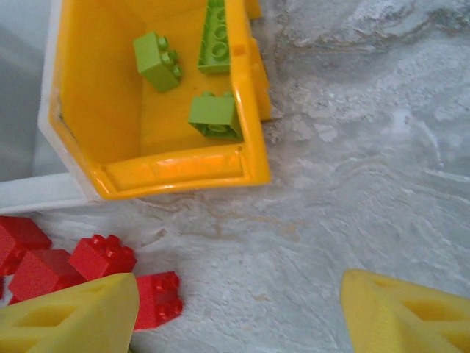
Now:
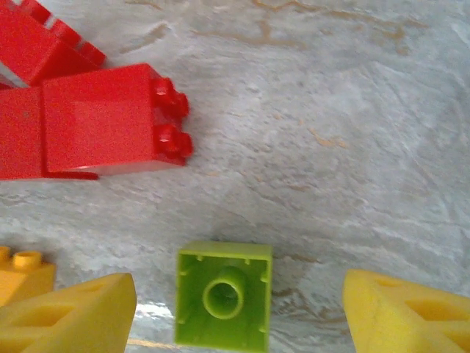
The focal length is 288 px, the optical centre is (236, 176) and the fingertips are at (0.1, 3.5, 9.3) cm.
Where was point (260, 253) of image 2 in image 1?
out of view
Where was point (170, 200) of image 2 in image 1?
[173, 338]
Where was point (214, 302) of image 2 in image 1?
out of view
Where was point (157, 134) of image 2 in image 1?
[157, 311]
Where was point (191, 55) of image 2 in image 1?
[179, 246]
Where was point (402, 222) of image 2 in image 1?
[308, 349]
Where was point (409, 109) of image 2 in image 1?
[303, 275]
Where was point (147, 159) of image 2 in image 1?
[153, 328]
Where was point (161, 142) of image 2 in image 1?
[160, 315]
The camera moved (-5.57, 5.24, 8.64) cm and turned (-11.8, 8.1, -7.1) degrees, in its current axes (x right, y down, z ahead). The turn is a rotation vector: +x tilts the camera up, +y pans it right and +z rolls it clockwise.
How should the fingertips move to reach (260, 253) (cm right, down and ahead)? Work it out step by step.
Match in image 1: out of view, so can't triangulate
Depth by eye ≈ 10.0 cm
Right of the camera = (x - centre x) × depth / focal length = (260 - 236) × 10.0 / 288 = 0.8 cm
Down from the camera = (y - centre y) × depth / focal length = (253 - 176) × 10.0 / 288 = 2.7 cm
From the fingertips = (right, down, depth) - fingertips = (0.8, 2.7, 10.0) - (0.1, 3.5, 9.3) = (0.7, -0.8, 0.7) cm
If I closed now, would that point be between the fingertips? maybe
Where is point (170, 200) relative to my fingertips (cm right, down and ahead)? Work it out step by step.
Match in image 1: (173, 338)
Lens distortion: small
Corrected for the turn = (173, 338) rotated by (11.8, -8.1, 7.1) degrees = (121, 262)
Parallax in y = 262 - 200 = 62 px
Pixels from centre = 262 - 176 = 86 px
Depth = (focal length × move down - pixels from centre × move ahead) / parallax = (288 × 5.24 - 86 × 8.64) / 62 = (1509.12 - 743.04) / 62 = 766.08 / 62 = 12.4 cm
Right of the camera = (x - centre x) × depth / focal length = (170 - 236) × 12.4 / 288 = -2.8 cm
Down from the camera = (y - centre y) × depth / focal length = (200 - 176) × 12.4 / 288 = 1.0 cm
From the fingertips = (right, down, depth) - fingertips = (-2.8, 1.0, 12.4) - (0.1, 3.5, 9.3) = (-2.9, -2.5, 3.1) cm
If I closed now, would that point be between the fingertips? no
